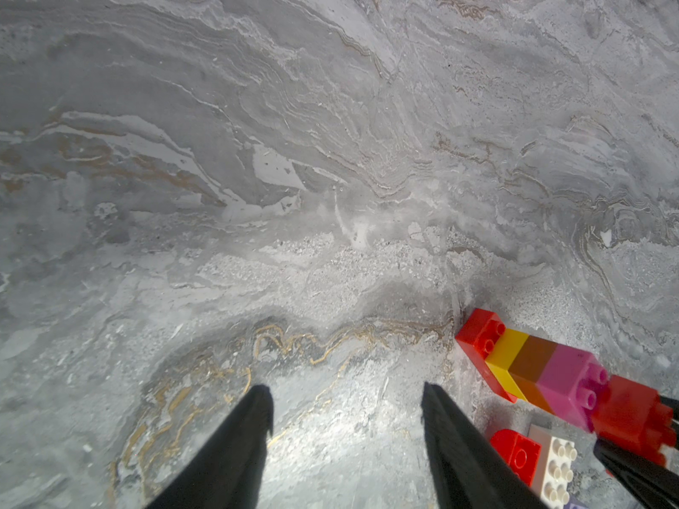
Depth-wise, along the approach, the lilac brick at (573, 378) lies in front of the fingers by 5.2 cm.
Centering the tool tip on the lilac brick at (573, 378) calls for a sideways translation of 13.2 cm to the right.
